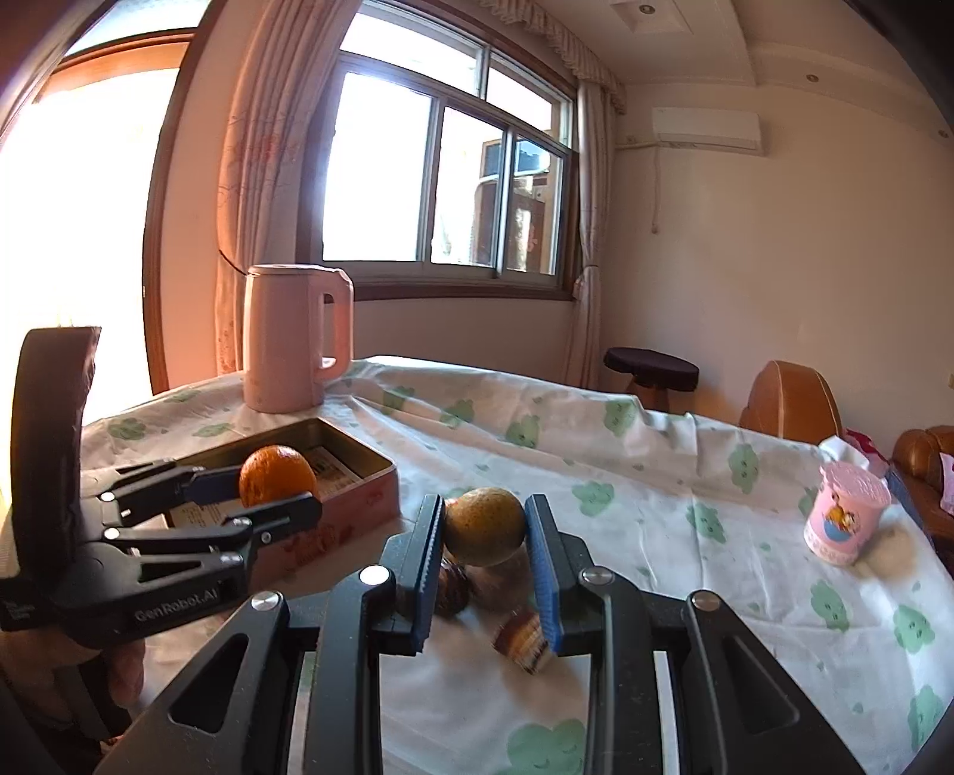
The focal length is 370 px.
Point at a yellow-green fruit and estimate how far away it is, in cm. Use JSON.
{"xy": [485, 526], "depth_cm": 10.4}
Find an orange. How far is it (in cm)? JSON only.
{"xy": [276, 472], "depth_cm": 15.7}
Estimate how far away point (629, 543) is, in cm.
28.4
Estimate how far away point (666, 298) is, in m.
2.153
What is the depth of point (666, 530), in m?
0.296
